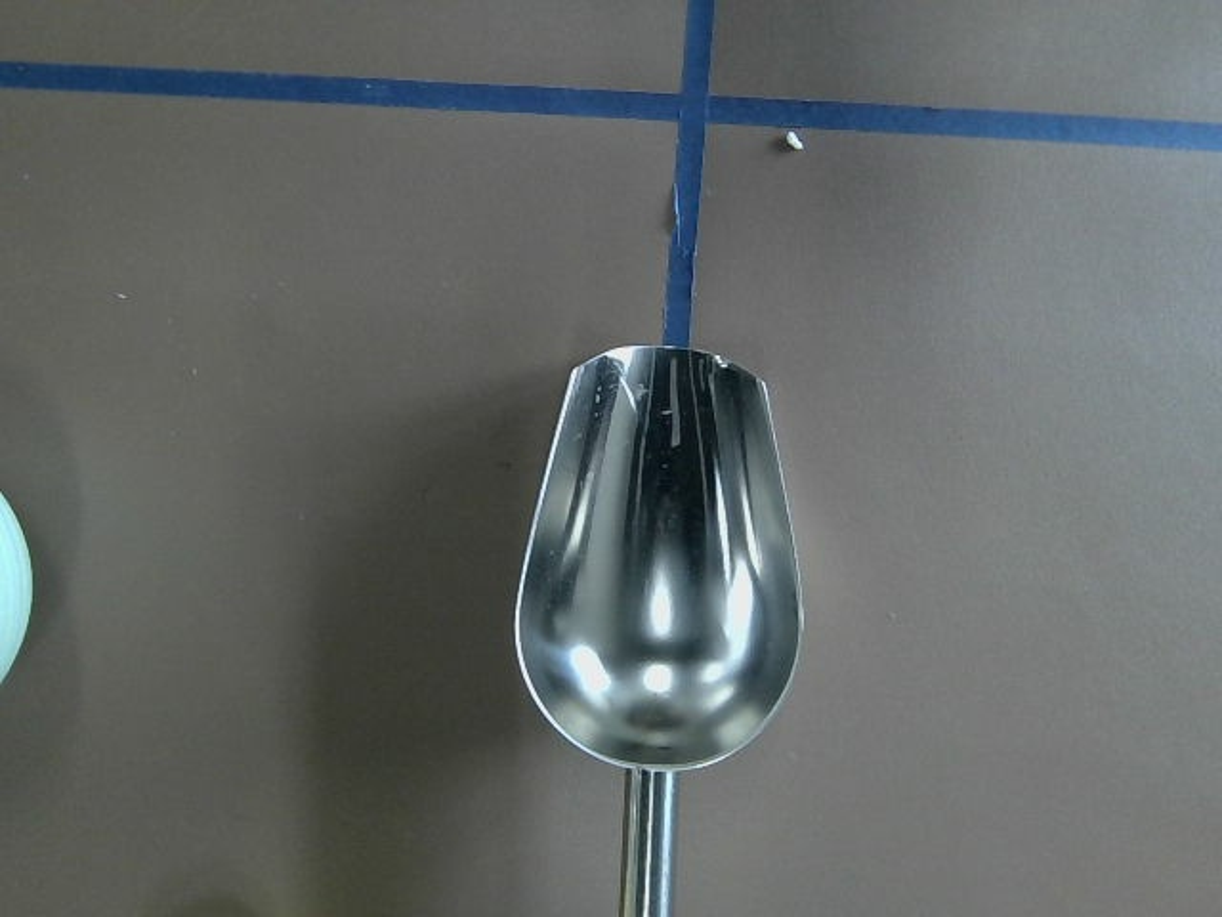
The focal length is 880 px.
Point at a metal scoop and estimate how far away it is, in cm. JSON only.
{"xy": [659, 606], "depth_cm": 30.7}
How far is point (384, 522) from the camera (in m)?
0.341
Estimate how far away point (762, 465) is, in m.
0.320
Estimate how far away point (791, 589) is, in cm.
31.4
